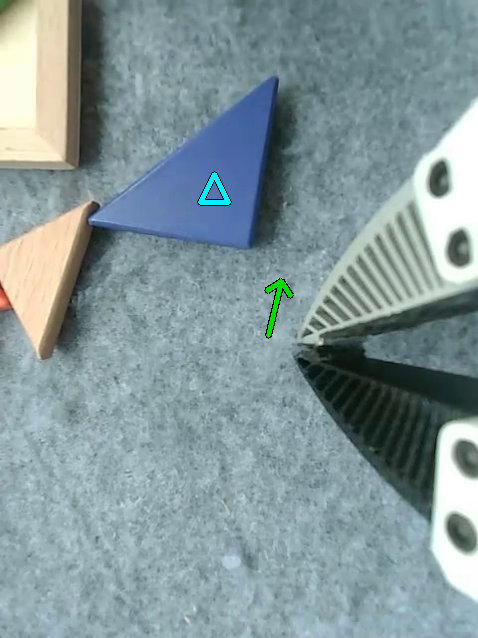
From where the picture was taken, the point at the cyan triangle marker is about 0.12 meters away.
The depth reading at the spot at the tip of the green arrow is 0.13 meters.
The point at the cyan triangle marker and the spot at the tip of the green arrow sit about 0.03 meters from each other.
